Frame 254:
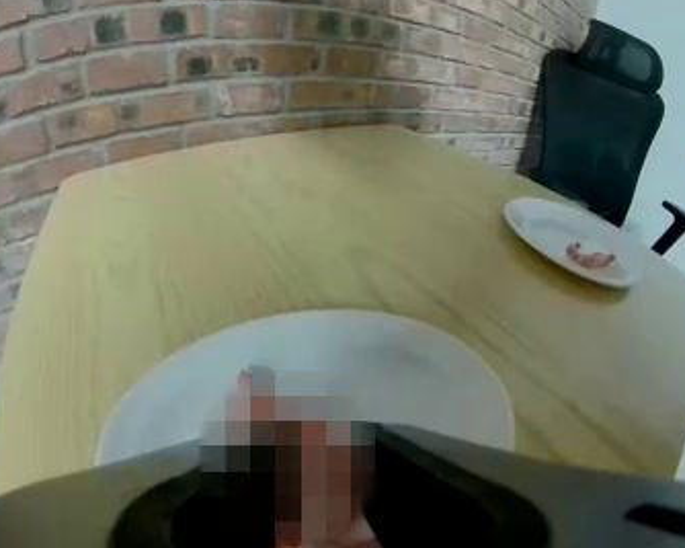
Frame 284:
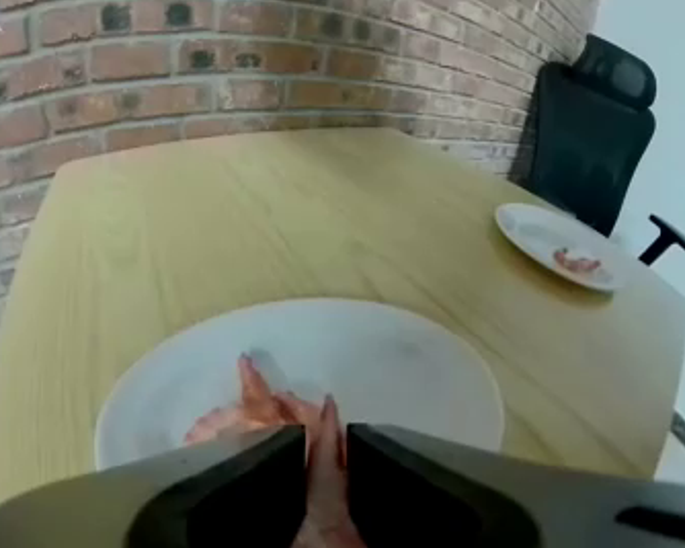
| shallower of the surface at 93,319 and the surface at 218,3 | The surface at 93,319. |
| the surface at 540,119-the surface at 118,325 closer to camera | The surface at 118,325. |
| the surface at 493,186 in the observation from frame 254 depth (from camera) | 15.2 inches. |
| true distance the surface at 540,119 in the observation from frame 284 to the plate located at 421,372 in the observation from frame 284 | 43.3 inches. |
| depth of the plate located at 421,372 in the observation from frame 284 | 6.1 inches. |
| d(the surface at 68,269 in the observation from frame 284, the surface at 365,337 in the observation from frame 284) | 8.5 inches. |
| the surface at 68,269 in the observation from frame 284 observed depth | 7.1 inches. |
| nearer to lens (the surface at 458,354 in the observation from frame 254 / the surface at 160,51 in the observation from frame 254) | The surface at 458,354 in the observation from frame 254. |
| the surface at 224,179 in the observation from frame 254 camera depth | 13.2 inches. |
